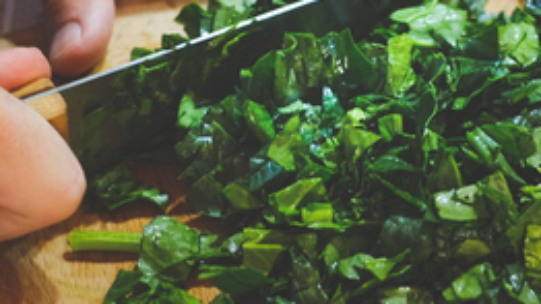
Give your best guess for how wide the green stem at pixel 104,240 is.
7 mm
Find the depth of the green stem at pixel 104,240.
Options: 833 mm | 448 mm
448 mm
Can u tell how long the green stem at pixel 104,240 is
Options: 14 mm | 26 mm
26 mm
